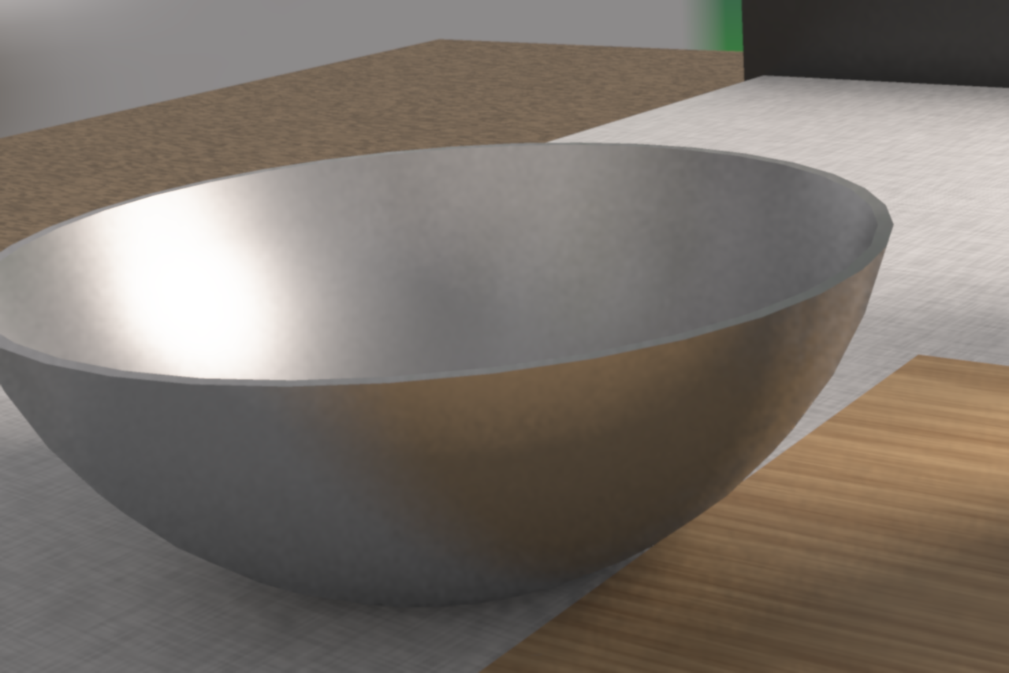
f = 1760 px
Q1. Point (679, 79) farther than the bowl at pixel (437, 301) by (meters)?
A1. Roughly 4.750m.

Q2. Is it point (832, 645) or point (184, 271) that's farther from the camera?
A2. Point (184, 271).

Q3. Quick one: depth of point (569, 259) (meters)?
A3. Roughly 0.436m.

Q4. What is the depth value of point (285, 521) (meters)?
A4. Roughly 0.295m.

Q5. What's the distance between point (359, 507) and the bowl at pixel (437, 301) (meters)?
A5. Roughly 0.155m.

